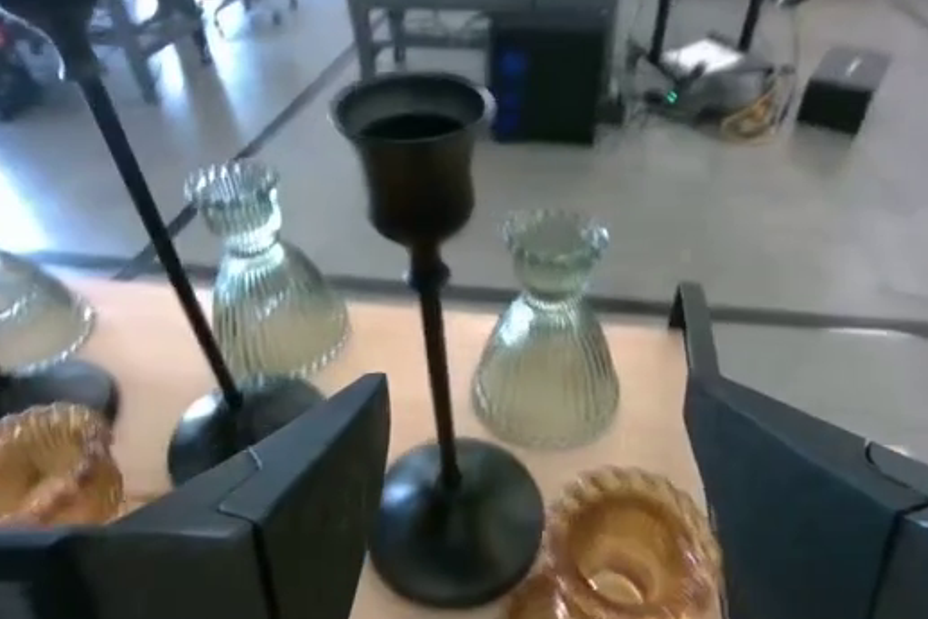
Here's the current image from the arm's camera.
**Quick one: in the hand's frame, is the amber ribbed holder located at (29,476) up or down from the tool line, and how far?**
39 mm down

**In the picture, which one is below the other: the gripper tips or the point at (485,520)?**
the point at (485,520)

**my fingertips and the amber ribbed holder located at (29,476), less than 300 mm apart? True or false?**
true

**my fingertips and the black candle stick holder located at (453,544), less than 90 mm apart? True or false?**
false

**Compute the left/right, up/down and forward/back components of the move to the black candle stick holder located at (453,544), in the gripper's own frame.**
25 mm left; 94 mm down; 63 mm forward

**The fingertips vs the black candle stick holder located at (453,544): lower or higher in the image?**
higher

